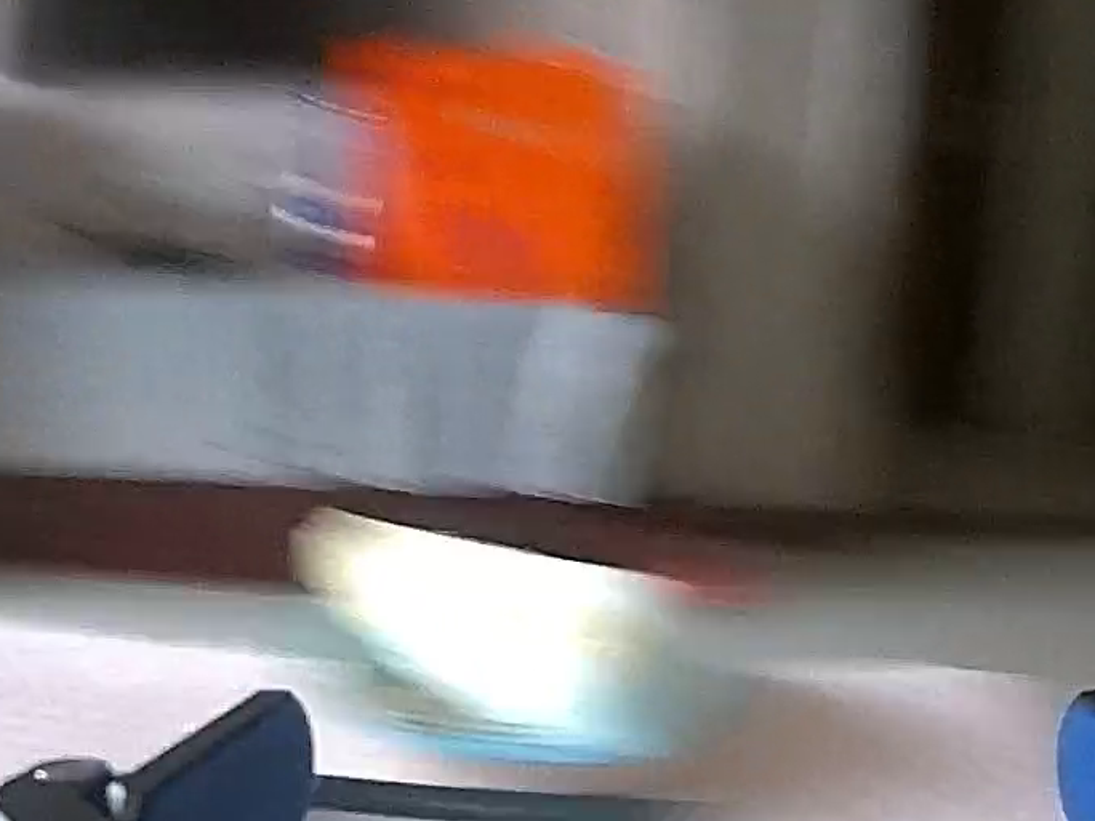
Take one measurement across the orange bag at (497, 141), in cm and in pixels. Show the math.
Real span: about 38.3 cm
Opposite edges: (487, 295), (504, 51)
Apparent span = sqrt((504 - 487)^2 + (295 - 51)^2) = 245 px
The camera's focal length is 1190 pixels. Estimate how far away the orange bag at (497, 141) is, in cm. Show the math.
Distance = focal length * real span / apparent span = 1190 * 38.3 / 245 = 186.0 cm
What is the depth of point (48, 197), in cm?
211.4
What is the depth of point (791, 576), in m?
2.292
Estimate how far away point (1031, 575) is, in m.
2.375
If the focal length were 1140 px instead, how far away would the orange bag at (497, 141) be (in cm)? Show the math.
Distance = focal length * real span / apparent span = 1140 * 38.3 / 245 = 178.2 cm
